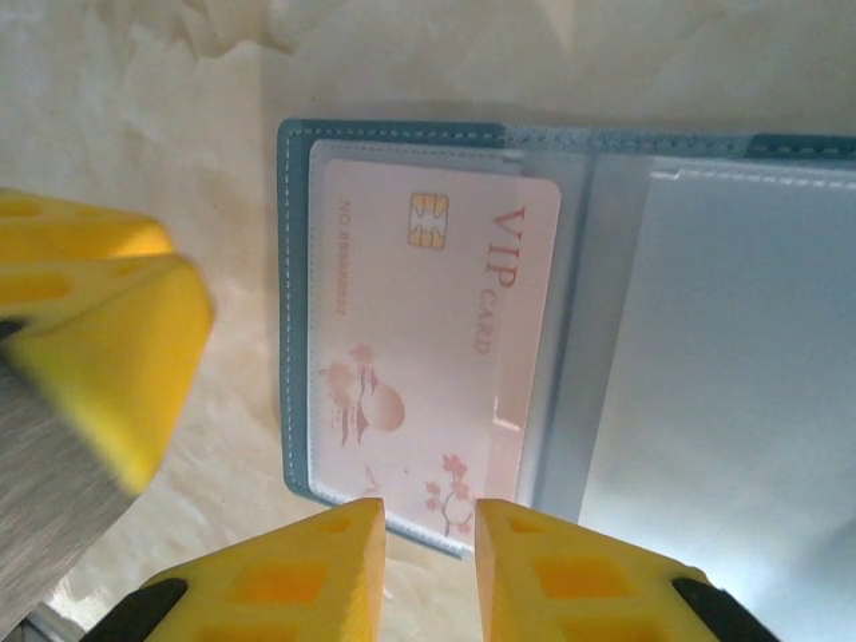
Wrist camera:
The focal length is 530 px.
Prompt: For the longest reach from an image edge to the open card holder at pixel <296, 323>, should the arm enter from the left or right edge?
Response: Right.

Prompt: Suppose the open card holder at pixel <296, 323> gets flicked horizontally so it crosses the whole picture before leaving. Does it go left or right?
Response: Right.

